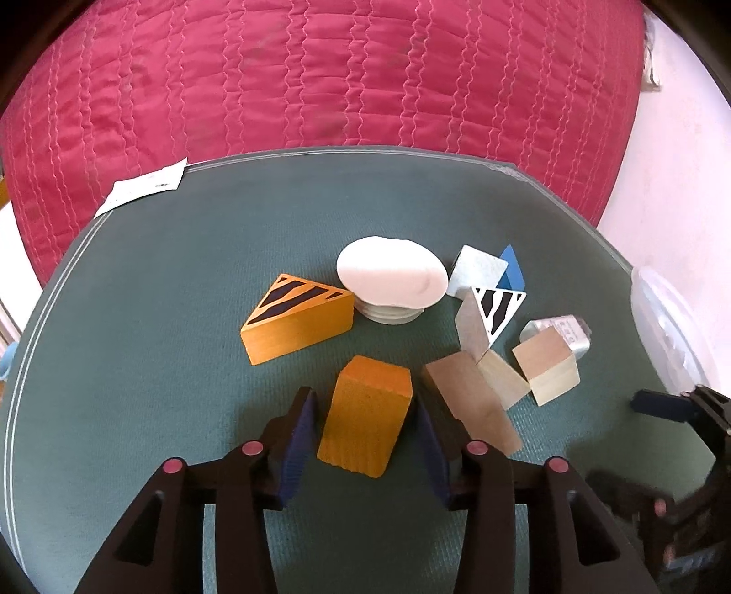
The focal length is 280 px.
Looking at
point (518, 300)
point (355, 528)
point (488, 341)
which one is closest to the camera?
point (355, 528)

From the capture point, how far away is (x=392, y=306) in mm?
145

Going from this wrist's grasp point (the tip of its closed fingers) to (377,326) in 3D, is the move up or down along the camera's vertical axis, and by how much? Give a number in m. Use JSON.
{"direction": "up", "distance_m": 0.031}

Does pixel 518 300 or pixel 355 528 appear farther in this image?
pixel 518 300

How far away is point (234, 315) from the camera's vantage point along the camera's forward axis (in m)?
0.16

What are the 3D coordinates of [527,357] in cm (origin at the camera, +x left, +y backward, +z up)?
(-8.9, -13.5, -2.0)

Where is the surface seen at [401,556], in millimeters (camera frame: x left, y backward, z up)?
(-15, -83, -95)

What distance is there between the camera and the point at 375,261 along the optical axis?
0.17 metres

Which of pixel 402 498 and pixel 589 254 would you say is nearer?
pixel 402 498

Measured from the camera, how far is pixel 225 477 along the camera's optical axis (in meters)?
0.06

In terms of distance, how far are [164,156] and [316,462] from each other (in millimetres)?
515

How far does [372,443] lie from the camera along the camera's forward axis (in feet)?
0.34

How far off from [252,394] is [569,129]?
2.654 ft

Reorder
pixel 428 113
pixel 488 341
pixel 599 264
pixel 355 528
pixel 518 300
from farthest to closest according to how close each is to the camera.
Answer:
pixel 428 113
pixel 599 264
pixel 518 300
pixel 488 341
pixel 355 528

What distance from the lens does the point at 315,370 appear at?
139 mm

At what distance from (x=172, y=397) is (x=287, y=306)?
7.9 cm

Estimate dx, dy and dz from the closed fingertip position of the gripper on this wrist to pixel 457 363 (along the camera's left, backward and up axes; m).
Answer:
(-0.045, -0.001, 0.014)

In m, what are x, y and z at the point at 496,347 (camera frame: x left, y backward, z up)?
(-0.082, -0.161, -0.017)

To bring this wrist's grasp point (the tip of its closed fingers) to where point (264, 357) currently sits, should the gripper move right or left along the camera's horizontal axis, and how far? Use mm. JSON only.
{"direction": "left", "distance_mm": 51}

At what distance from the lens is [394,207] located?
265mm

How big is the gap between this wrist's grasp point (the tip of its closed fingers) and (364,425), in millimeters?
29

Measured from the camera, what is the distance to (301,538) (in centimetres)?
8.5

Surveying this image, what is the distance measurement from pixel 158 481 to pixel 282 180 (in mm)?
322

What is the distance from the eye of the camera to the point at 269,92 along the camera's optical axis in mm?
314

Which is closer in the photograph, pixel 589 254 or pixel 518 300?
pixel 518 300

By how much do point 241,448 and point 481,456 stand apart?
71 millimetres

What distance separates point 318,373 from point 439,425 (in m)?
0.07
